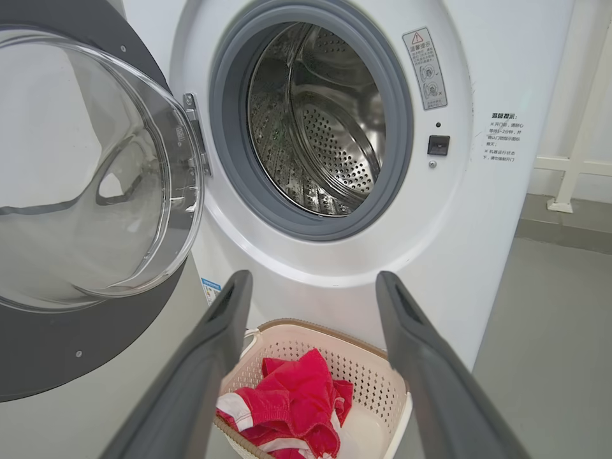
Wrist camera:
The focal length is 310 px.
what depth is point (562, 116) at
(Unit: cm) about 92.5 cm
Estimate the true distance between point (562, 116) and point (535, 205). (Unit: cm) about 27.2 cm
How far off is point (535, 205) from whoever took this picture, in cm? about 98.8 cm
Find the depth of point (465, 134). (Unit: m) about 0.325 m
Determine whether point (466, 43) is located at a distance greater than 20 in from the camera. nope
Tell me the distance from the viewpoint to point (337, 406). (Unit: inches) about 19.9 in
